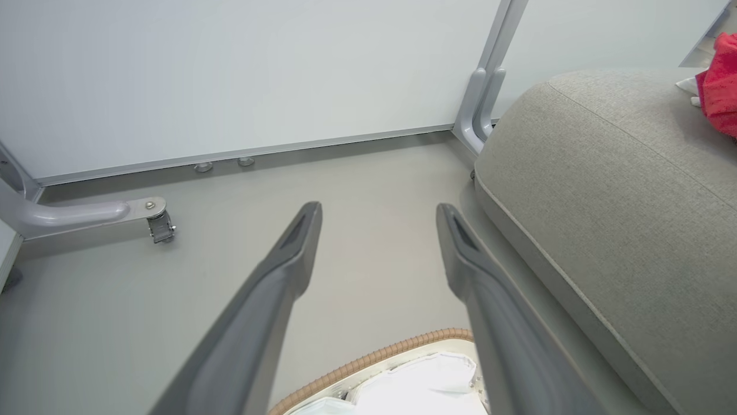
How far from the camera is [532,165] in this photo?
0.48m

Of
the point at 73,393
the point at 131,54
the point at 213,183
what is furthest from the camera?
the point at 213,183

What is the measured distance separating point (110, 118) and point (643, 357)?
96.7 cm

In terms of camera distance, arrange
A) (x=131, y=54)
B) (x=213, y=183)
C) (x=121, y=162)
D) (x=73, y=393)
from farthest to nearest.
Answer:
(x=213, y=183) > (x=121, y=162) > (x=131, y=54) > (x=73, y=393)

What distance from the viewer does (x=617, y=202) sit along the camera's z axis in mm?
374

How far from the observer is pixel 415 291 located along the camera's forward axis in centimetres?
56.1

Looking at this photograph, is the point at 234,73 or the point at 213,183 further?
the point at 213,183

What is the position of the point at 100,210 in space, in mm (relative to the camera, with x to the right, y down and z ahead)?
(-495, 5, 510)

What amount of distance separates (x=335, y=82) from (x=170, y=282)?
1.734 ft

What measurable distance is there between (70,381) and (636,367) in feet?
2.78

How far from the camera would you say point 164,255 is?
1.858 ft

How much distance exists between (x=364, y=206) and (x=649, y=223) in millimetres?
518

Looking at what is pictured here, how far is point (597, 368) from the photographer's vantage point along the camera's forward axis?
1.554ft

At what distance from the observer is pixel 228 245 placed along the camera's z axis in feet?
1.95

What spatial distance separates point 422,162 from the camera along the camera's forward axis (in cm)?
85.7

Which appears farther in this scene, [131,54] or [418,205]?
[418,205]

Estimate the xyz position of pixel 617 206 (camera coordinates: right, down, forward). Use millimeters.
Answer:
(340, -2, 375)

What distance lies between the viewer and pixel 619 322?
15.30 inches

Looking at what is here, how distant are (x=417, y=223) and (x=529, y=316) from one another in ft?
2.05

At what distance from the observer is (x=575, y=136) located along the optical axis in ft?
1.39

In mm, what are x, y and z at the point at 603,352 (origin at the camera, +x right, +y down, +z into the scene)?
(384, 237, 435)

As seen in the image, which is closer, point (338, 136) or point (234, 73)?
point (234, 73)

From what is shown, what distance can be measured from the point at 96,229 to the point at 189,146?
0.26 meters
